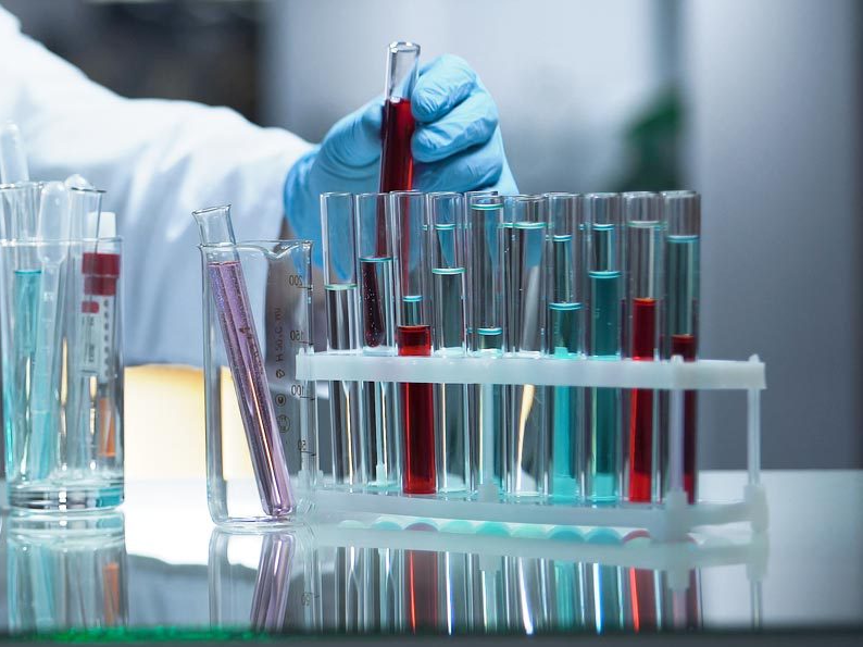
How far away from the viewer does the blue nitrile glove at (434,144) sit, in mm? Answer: Approximately 960 millimeters.
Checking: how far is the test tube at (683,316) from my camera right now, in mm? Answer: Approximately 766 millimeters.
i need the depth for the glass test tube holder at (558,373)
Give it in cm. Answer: Approximately 77.0 centimeters.
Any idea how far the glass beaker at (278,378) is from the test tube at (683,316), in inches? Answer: Approximately 7.7 inches.
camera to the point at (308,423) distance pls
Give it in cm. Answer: Approximately 82.8 centimeters.
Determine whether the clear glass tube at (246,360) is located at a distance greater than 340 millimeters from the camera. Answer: Yes.
